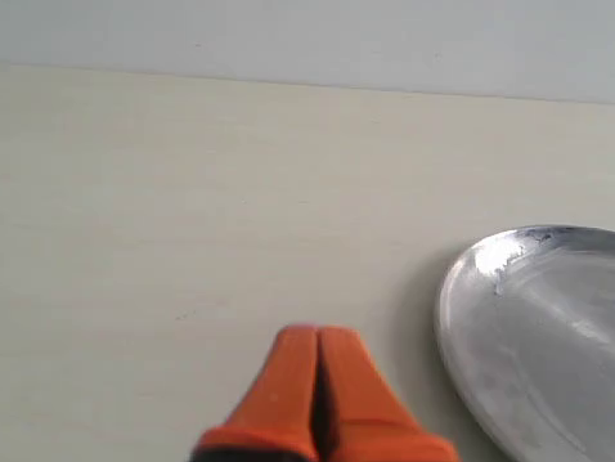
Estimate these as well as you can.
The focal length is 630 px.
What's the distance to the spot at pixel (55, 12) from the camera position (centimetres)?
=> It's 60 cm away.
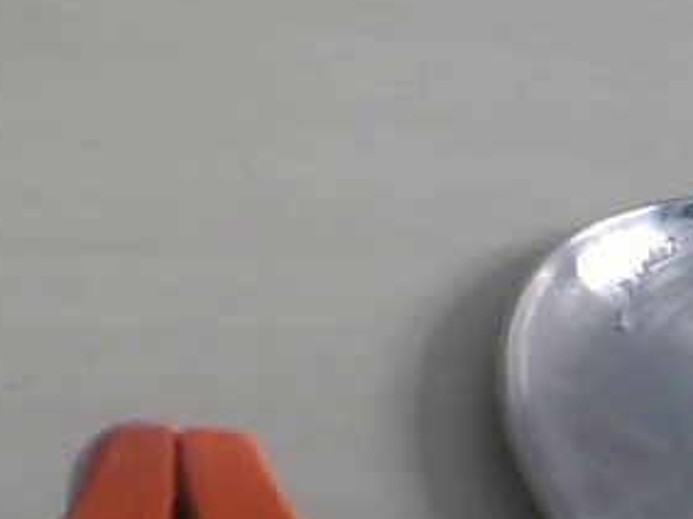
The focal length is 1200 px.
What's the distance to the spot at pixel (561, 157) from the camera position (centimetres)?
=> It's 52 cm away.
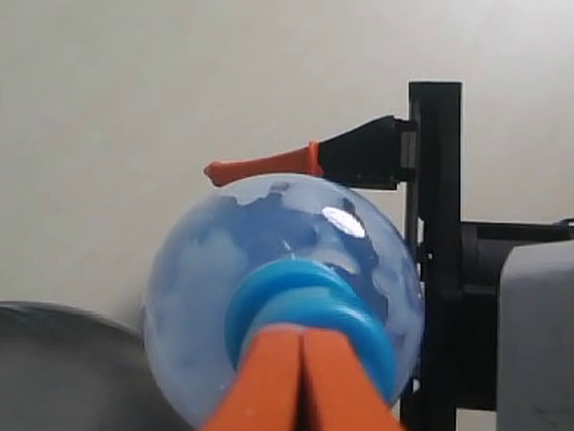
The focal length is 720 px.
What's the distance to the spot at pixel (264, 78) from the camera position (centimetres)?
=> It's 44 cm away.
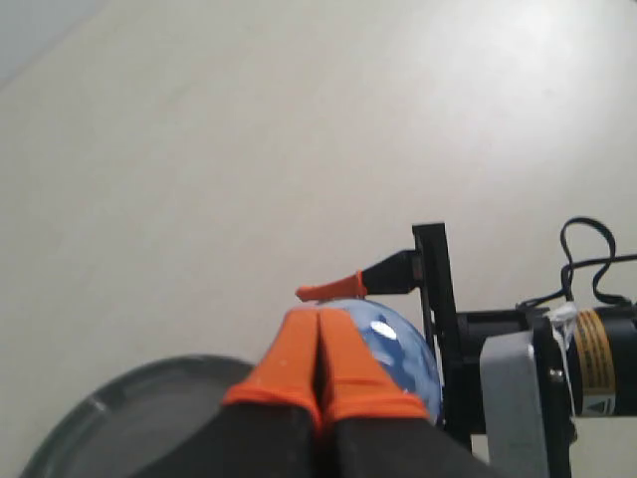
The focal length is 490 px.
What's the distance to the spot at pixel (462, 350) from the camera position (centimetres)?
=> It's 26 cm away.
